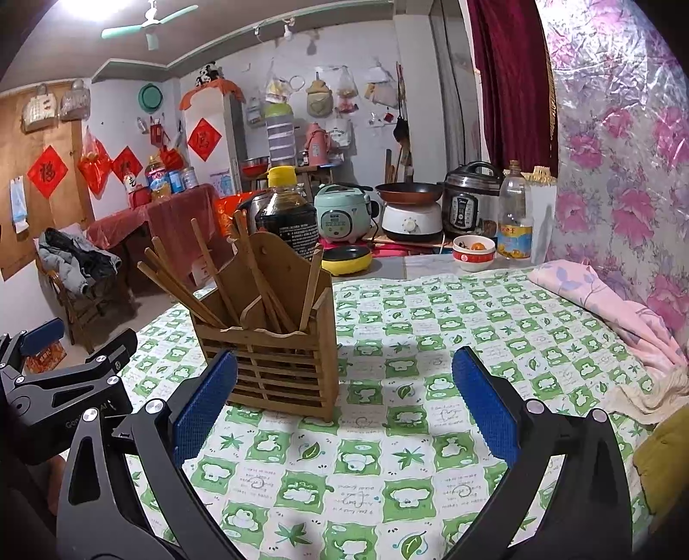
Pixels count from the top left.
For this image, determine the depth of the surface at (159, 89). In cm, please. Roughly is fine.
190 centimetres

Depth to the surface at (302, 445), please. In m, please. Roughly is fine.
0.23 metres

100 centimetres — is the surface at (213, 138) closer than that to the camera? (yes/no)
no

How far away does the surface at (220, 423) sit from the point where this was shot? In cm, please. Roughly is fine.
25 centimetres

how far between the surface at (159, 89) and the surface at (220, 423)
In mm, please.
3475 millimetres

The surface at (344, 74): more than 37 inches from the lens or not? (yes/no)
yes

